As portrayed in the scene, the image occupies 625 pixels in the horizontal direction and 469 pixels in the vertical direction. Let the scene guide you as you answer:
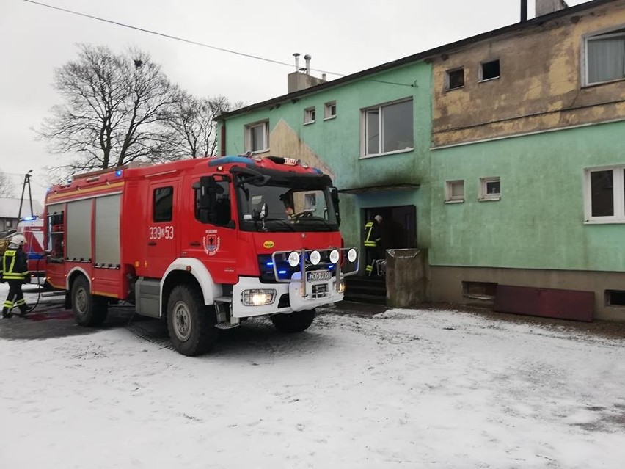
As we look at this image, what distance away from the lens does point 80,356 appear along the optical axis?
7.01 m

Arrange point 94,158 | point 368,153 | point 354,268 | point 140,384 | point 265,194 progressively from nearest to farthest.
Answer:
point 140,384 < point 265,194 < point 354,268 < point 368,153 < point 94,158

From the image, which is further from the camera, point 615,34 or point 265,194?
point 615,34

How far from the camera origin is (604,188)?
9.29 m

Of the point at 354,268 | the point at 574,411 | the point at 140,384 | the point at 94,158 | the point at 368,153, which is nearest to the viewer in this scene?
the point at 574,411

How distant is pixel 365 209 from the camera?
13.6 meters

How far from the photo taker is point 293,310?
661 centimetres

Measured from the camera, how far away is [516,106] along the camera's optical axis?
1030 centimetres

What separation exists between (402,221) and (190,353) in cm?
775

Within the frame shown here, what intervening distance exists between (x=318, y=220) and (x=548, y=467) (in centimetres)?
457

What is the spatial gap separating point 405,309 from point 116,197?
675 centimetres

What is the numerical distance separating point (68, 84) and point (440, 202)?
29.1m

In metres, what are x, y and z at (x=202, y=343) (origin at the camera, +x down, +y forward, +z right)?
(1.59, 6.74, -1.61)

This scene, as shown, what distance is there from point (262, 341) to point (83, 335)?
3.38 metres

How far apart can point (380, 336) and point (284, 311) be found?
2417 millimetres

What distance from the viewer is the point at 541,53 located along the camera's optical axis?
9961mm

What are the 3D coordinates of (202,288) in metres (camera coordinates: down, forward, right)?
(0.76, 6.55, -1.55)

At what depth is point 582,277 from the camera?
9.39m

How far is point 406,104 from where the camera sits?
41.9 feet

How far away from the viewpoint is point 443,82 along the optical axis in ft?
38.1

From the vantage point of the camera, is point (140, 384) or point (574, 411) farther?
point (140, 384)

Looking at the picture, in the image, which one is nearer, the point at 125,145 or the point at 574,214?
the point at 574,214

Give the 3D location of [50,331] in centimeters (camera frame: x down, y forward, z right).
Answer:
(186, 891, -504)
